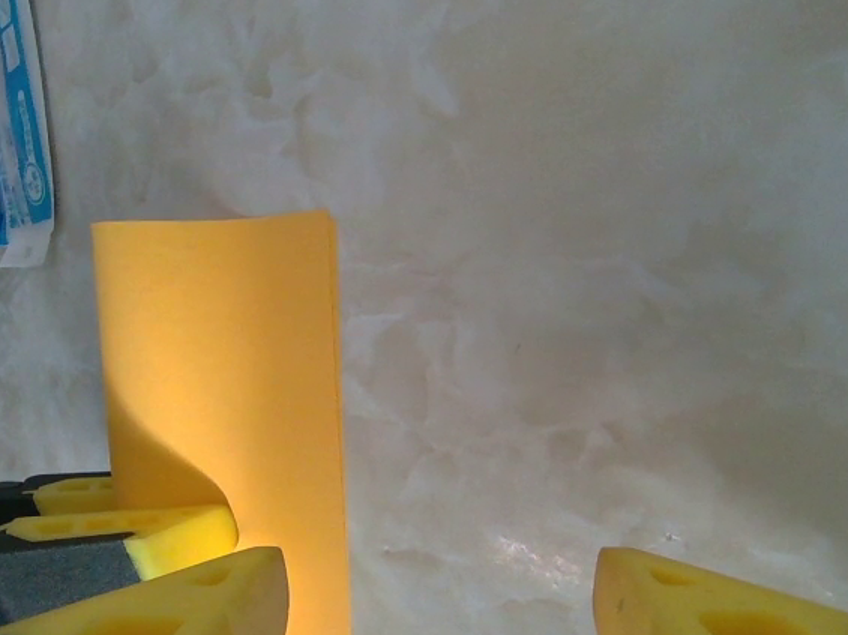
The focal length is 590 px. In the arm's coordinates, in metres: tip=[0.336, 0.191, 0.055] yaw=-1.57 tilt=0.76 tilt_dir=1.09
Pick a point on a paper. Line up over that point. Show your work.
Paper: pixel (221, 364)
Where the gripper would land: (574, 498)
Gap right in the image ~ -0.119 m
Gap up in the image ~ 0.020 m
Image right, in the arm's axes = (cos(yaw), sin(yaw)) = (cos(-1.57), sin(-1.57)) = (0.001, -1.000)
Image up, in the arm's axes = (-sin(yaw), cos(yaw)) = (1.000, 0.001)
Move = gap right * image right + gap up * image up = -0.119 * (0.001, -1.000) + 0.020 * (1.000, 0.001) = (0.020, 0.119) m
Target = tip + move = (0.336, 0.191) + (0.020, 0.119) = (0.356, 0.310) m
Length of the move = sqrt(0.020**2 + 0.119**2) = 0.121 m
Lined up already (within 0.02 m)? 0.121 >= 0.02, so no
